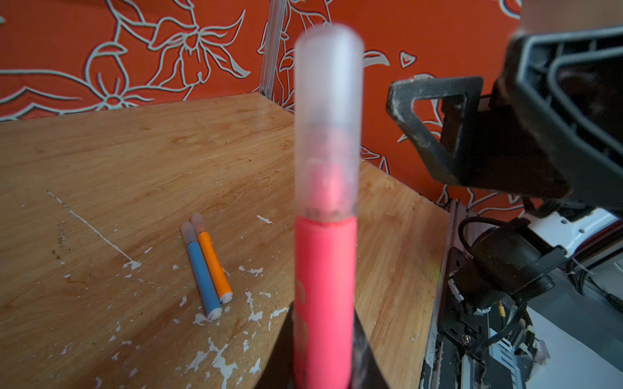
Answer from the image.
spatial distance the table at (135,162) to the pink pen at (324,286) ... 18.3 inches
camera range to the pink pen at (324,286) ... 1.9 inches
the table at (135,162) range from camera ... 15.0 inches
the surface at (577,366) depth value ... 13.5 inches
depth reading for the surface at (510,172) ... 5.1 inches
